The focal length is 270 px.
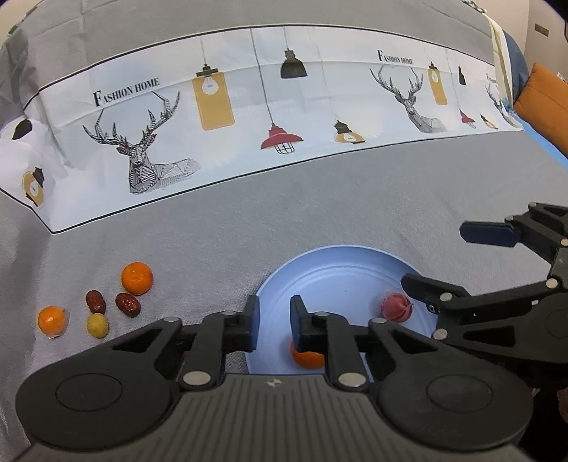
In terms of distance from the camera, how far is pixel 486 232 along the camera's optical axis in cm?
15.8

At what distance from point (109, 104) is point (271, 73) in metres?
0.313

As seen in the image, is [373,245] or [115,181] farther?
[115,181]

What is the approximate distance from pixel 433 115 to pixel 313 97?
358 millimetres

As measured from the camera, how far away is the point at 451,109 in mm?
586

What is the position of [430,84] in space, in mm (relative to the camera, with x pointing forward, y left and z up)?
(553, -430, 429)

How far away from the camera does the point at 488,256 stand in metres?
0.289

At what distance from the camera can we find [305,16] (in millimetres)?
405

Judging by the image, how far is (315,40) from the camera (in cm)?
43.6

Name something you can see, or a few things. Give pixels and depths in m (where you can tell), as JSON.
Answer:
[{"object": "light blue plate", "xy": [337, 277], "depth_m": 0.276}, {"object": "wrapped orange", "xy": [52, 320]}, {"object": "printed white cloth band", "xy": [284, 117]}, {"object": "yellow-green fruit", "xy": [97, 325], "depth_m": 0.221}, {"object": "red wrapped fruit", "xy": [396, 307], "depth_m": 0.229}]

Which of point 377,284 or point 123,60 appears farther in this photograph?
point 123,60

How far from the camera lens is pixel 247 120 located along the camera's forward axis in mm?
453

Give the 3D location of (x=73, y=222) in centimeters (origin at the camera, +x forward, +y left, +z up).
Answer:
(33.3, 32.7, 2.5)

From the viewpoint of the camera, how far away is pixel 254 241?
1.046ft

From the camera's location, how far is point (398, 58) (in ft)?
1.650

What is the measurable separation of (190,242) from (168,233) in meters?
0.038

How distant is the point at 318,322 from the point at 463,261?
0.955ft

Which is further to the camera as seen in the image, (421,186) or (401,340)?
(421,186)
